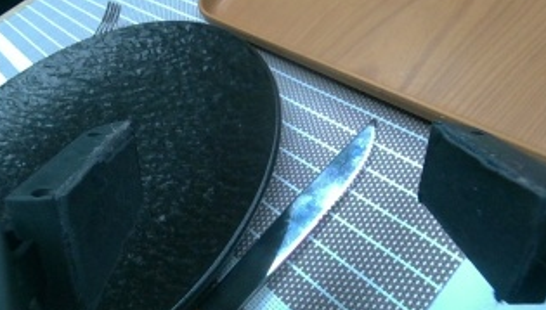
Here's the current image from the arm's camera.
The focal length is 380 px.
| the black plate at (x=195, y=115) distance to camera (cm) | 18.5 |
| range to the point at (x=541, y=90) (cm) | 15.5 |
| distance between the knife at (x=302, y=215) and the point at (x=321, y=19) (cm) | 12.5 |
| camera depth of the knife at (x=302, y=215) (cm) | 15.1 |
